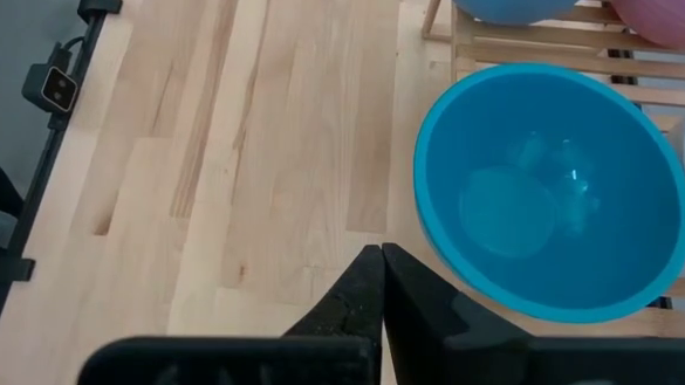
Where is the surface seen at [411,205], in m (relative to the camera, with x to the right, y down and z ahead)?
(0.085, 0.016, 0.464)

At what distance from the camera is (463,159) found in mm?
264

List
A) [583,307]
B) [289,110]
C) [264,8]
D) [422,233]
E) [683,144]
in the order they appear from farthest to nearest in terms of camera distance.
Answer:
[264,8]
[289,110]
[422,233]
[683,144]
[583,307]

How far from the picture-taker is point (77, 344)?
40.5 cm

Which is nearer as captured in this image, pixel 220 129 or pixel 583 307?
pixel 583 307

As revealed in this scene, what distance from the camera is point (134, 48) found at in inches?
20.68

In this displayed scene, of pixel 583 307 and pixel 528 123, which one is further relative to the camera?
pixel 528 123

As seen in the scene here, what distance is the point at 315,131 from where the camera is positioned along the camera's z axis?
49.2cm

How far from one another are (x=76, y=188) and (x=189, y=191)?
13.9 cm

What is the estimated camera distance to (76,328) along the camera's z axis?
0.411 m

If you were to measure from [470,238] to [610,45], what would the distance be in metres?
0.237

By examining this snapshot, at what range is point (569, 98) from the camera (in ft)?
0.794

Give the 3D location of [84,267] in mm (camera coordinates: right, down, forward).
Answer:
(-298, 87, 431)

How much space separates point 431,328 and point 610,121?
242mm

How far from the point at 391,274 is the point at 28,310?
0.503 m

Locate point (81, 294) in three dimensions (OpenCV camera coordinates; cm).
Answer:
(-29.6, 11.6, 42.2)

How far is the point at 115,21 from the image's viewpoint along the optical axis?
0.538 m

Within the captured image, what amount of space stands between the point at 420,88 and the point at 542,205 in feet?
0.953

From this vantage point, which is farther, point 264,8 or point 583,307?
point 264,8

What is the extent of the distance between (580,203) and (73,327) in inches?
19.87

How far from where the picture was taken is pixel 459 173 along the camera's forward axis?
26.6 cm

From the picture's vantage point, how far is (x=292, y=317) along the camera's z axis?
0.419 meters

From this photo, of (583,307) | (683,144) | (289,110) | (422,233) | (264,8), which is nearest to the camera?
(583,307)
